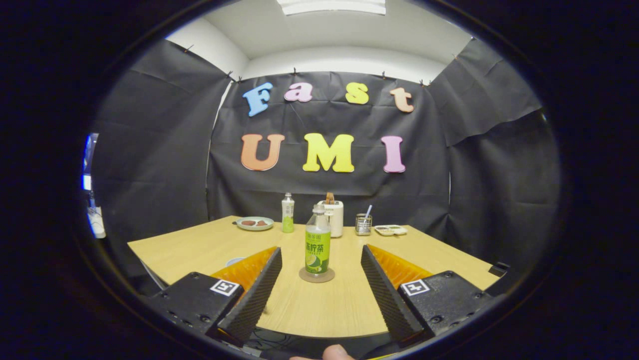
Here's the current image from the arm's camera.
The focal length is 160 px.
**Estimate, in the real 3D scene, the distance from the spot at [404, 241] to the spot at [300, 277]. Roughly is fine.**
49 centimetres.

**How far back from the lens is the spot at [318, 89]? Roughly is fine.**
106 centimetres.

**What depth does the camera see the spot at [245, 212] at? Roughly is fine.**
102 centimetres.

**How far from the camera would you say the spot at [340, 235] is? Roughly is fine.**
71 centimetres.

**What's the length of the vector from the spot at [318, 89] to the spot at [190, 208]? Roughly is fine.**
141 centimetres.

**Estimate the distance between the camera and the spot at [404, 241]. Roughly is fine.**
60 centimetres.

